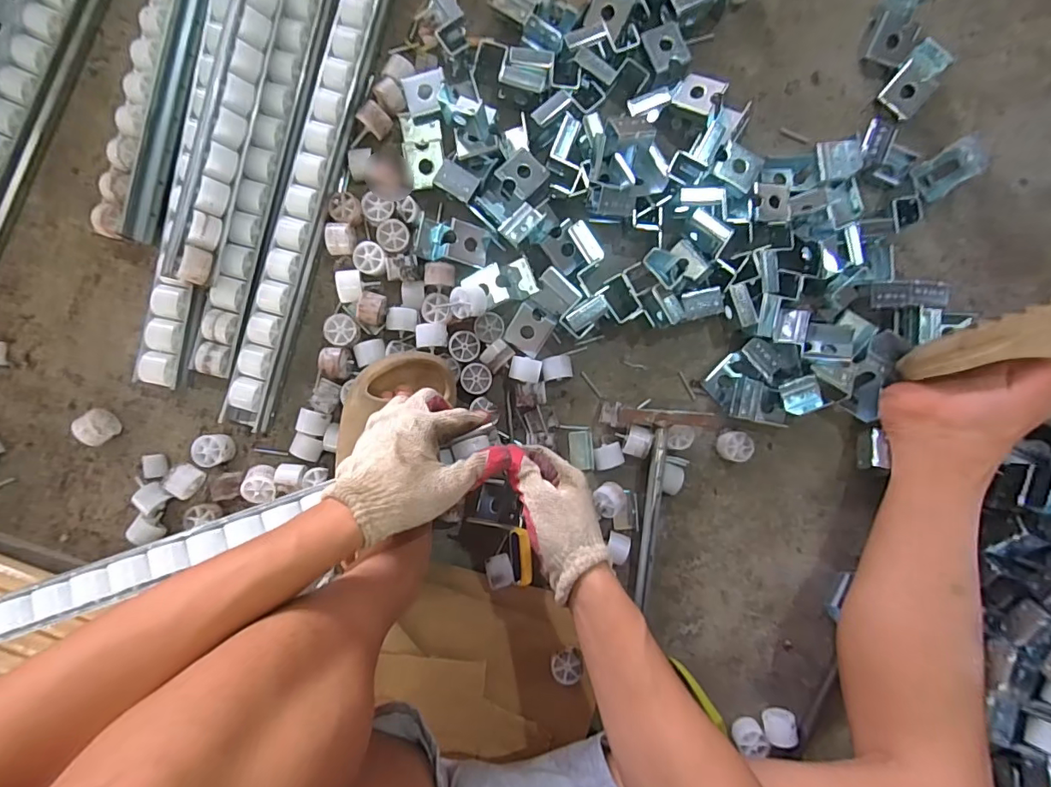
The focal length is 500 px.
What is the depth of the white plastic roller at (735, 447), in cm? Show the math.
Endpoints: (715, 447), (755, 447)
Real size ≈ 4.7 cm
Size in the image = 755 - 715 = 40 px
Distance from the camera = focal length * real size / size in the image = 500 * 4.7 / 40 = 58.8 cm
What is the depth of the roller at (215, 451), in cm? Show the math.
Endpoints: (189, 450), (236, 450)
Real size ≈ 5.2 cm
Size in the image = 236 - 189 = 47 px
Distance from the camera = focal length * real size / size in the image = 500 * 5.2 / 47 = 55.3 cm
